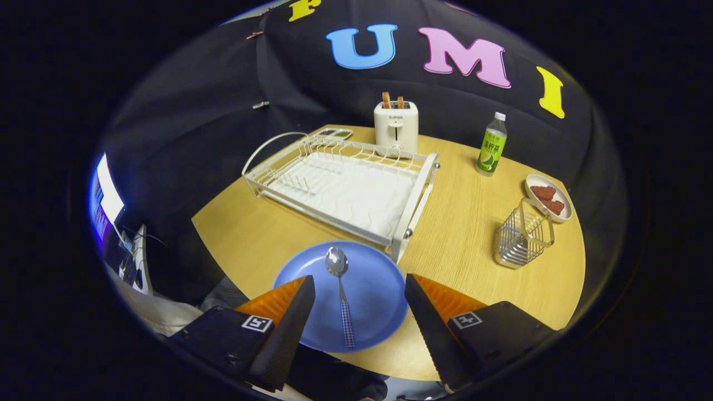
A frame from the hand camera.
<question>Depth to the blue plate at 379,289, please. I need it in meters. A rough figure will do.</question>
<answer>0.23 m.</answer>
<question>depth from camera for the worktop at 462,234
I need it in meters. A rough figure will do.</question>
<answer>0.30 m.</answer>
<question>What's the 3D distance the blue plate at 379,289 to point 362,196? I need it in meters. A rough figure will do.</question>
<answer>0.22 m.</answer>
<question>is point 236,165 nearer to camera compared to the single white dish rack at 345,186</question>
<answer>No.</answer>
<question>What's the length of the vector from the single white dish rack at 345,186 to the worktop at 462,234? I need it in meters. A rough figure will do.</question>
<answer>0.28 m.</answer>
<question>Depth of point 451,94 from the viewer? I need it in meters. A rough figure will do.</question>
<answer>0.49 m.</answer>
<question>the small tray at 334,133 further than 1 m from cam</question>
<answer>No.</answer>
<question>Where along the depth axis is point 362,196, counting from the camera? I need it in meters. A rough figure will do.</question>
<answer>0.39 m.</answer>
